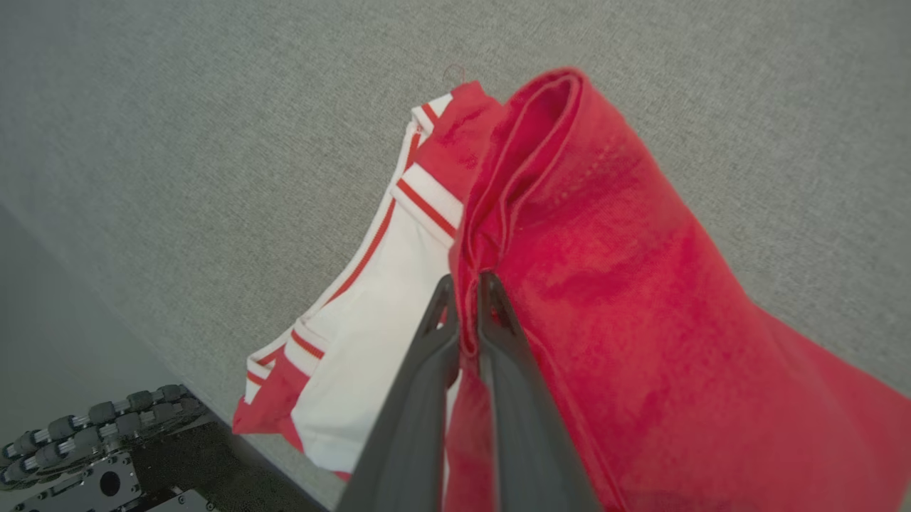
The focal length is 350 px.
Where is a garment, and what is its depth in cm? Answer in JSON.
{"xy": [321, 374], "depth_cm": 14.2}
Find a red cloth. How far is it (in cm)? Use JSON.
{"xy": [726, 420], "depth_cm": 12.7}
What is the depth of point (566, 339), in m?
0.13
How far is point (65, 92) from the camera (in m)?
0.20
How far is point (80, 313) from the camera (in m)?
0.20
